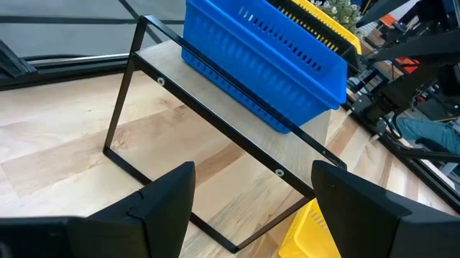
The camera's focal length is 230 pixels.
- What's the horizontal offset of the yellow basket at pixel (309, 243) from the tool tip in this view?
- 10.3 centimetres to the right
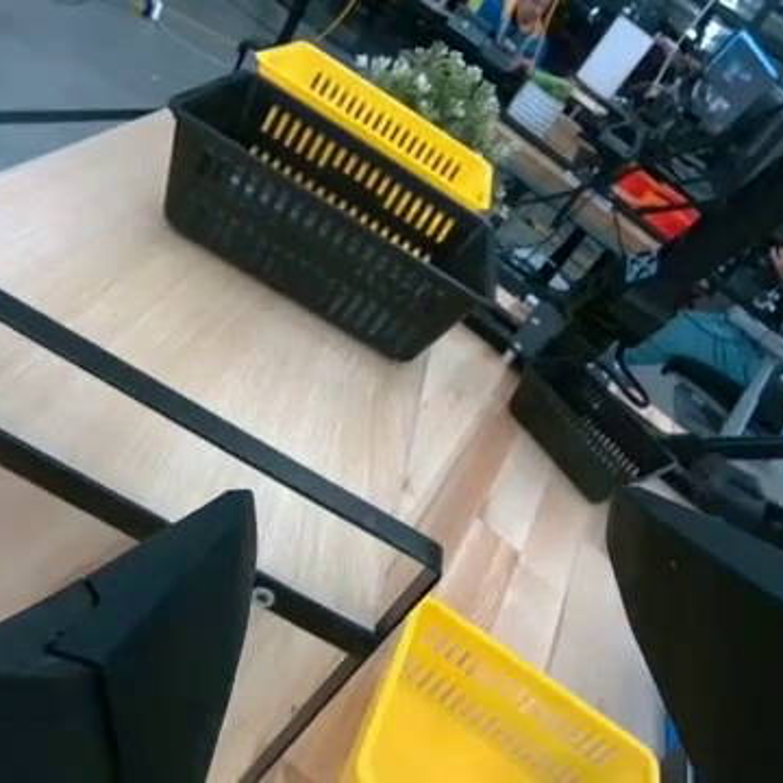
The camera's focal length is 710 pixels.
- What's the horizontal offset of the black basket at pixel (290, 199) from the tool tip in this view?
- 4.4 centimetres to the left
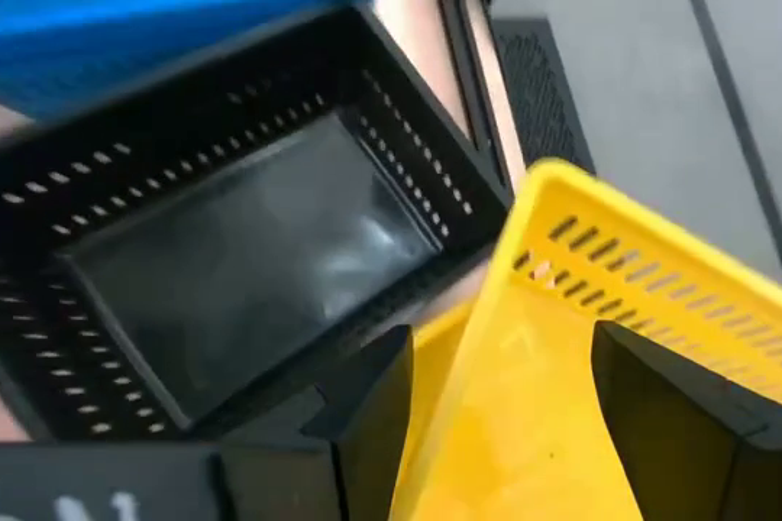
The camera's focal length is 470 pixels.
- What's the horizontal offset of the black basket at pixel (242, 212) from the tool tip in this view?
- 11.0 centimetres to the left
